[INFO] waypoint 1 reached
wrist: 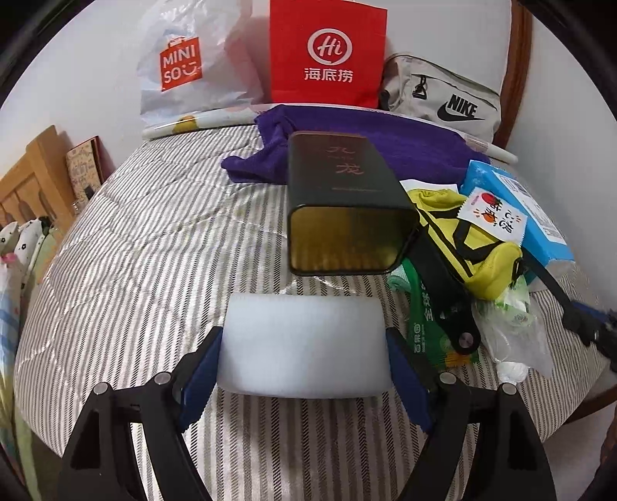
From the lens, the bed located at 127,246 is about 18.2 cm away.
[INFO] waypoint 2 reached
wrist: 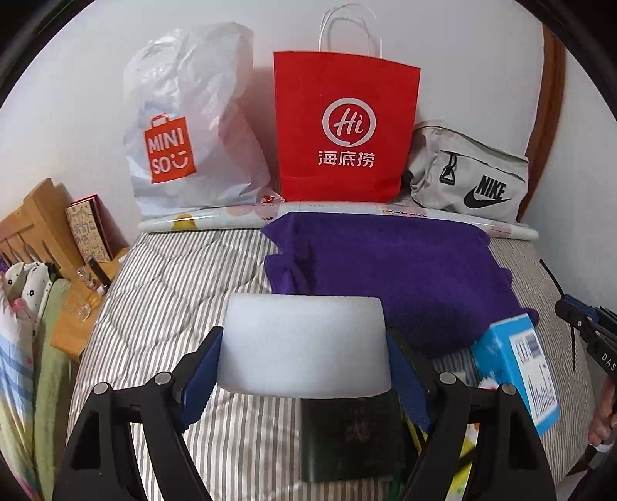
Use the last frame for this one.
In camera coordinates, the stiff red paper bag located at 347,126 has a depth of 31.9 cm.
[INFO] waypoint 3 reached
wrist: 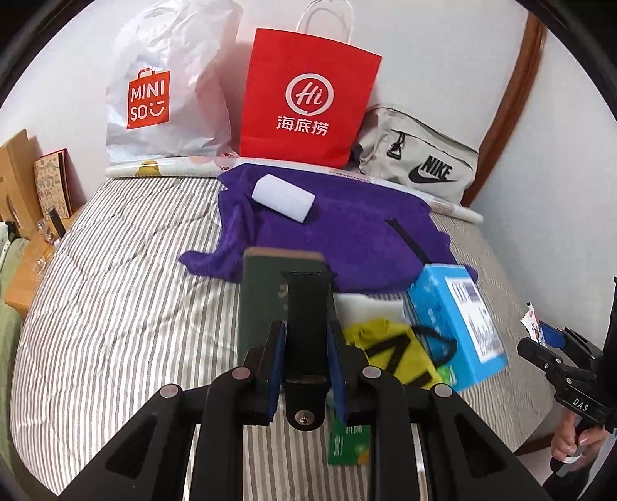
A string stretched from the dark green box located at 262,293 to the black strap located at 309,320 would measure 7.4 cm.
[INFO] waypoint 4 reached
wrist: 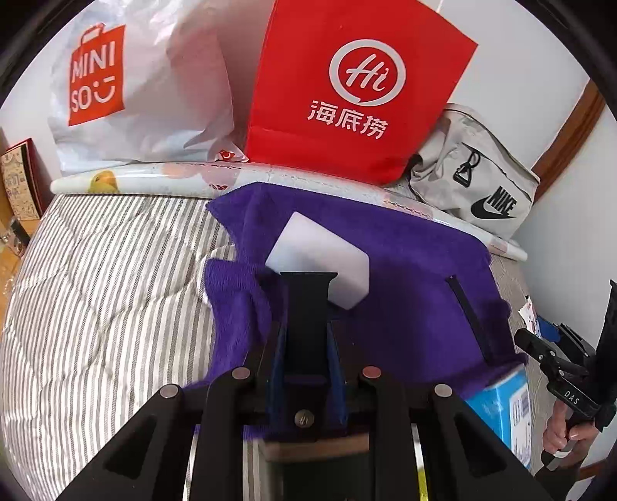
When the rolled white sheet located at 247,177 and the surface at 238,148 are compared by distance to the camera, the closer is the rolled white sheet located at 247,177.
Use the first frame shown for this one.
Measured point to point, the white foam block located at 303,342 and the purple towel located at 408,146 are 37.2 cm apart.
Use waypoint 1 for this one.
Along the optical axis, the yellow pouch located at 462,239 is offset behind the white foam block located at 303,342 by 3.9 cm.
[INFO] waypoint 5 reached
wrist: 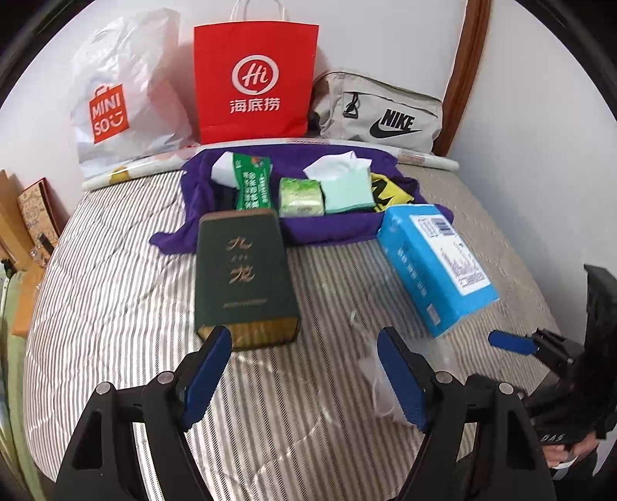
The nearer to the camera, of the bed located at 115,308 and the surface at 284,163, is the bed located at 115,308.
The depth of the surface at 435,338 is 22.9 cm.
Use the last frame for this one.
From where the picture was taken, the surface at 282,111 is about 39.7 cm away.
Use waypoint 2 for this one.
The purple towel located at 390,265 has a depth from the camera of 32.5 cm.
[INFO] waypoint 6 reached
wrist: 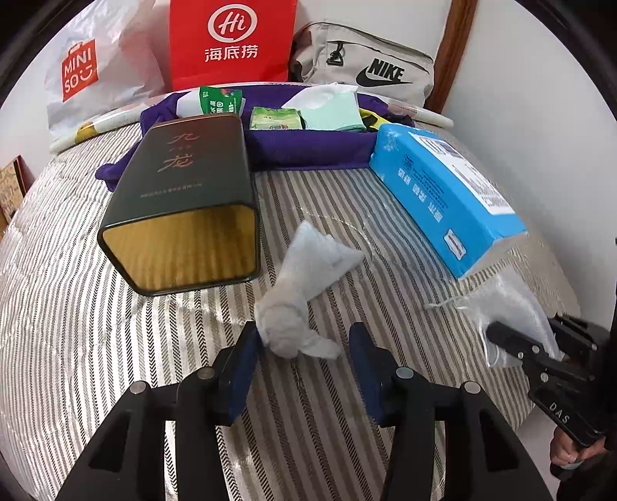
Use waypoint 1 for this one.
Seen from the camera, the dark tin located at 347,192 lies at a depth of 12.8 cm.
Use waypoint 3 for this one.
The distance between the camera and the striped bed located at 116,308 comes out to 19.5 cm.
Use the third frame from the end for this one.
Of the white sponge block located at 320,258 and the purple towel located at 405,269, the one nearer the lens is the white sponge block.
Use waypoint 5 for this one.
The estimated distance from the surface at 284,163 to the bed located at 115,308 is 34.2 cm.
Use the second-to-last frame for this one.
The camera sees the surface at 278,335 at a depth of 18.8 cm.
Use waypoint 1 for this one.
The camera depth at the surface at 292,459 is 9.5 cm.
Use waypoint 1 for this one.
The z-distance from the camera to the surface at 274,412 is 11.2 cm.
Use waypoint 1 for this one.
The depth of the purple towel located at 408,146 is 33.1 cm.
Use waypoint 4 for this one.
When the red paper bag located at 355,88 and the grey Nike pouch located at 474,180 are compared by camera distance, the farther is the grey Nike pouch.
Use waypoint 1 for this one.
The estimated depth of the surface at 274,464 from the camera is 9.3 cm.
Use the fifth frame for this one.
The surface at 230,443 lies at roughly 14.9 cm from the camera.
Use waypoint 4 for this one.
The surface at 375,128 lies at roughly 24.3 cm from the camera.
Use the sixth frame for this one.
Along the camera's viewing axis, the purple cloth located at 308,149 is 19.7 cm out.
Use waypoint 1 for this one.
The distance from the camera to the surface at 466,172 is 22.3 cm.
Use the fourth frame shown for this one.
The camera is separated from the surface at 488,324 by 24.5 cm.
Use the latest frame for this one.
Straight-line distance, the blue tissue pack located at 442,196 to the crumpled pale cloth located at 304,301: 13.2 cm.
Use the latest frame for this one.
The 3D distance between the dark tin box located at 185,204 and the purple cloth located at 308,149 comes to 14.7 cm.
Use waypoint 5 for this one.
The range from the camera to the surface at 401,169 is 46.4 cm.
